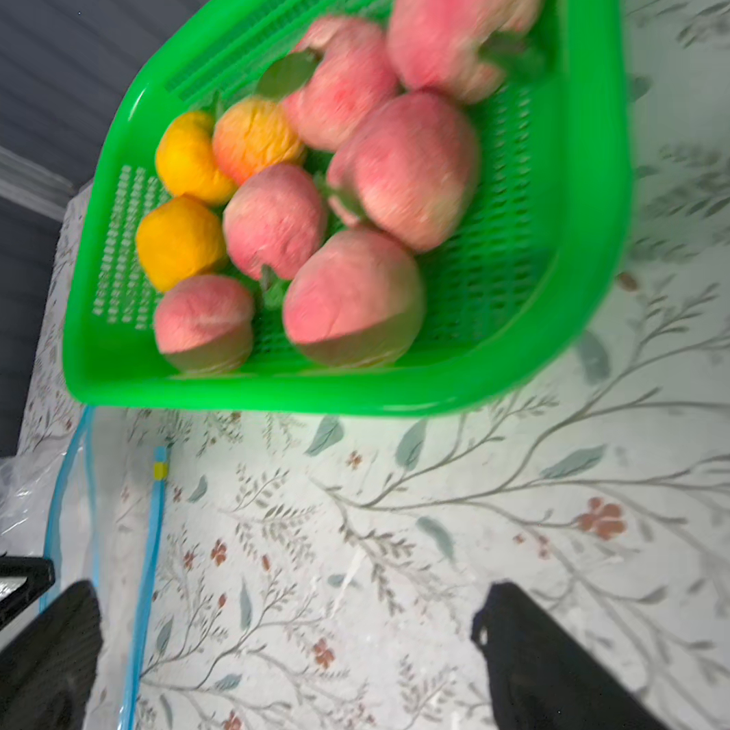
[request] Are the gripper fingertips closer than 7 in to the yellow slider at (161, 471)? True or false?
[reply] False.
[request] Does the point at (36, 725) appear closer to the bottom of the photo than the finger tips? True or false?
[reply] True.
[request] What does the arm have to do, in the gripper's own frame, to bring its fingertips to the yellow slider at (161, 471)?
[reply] 4.7 in to the left / 7.1 in down / 9.7 in forward.
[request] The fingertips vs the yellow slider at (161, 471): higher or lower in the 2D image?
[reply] Lower.
